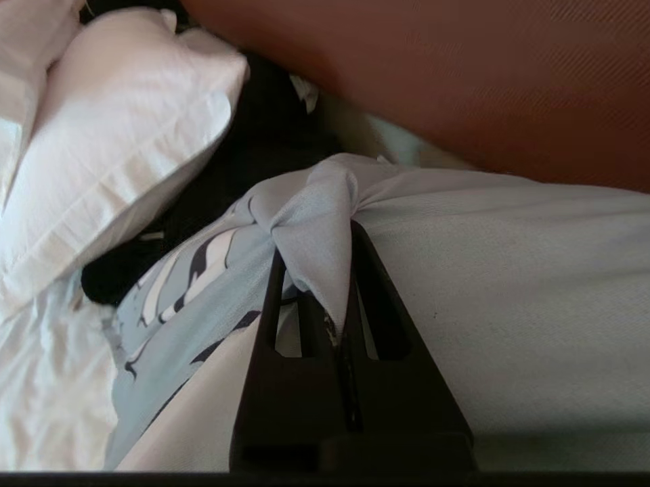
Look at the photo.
**distance camera pixel x=51, y=25
Give it in meters. Return JSON.**
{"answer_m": 0.725}

**Along the viewing direction, how far away is pixel x=555, y=289 in meters? Return JSON.**
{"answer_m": 0.144}

**Need to know the nearer one: pixel x=512, y=61 or pixel x=1, y=339. Return JSON.**
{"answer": "pixel x=512, y=61"}

**Pixel x=36, y=283 and pixel x=334, y=138: how much farther off is the second one in meters? Return JSON.**
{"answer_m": 0.126}

**I'd like the distance from the camera to pixel x=141, y=245. Give it in meters. Return JSON.**
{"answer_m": 0.586}

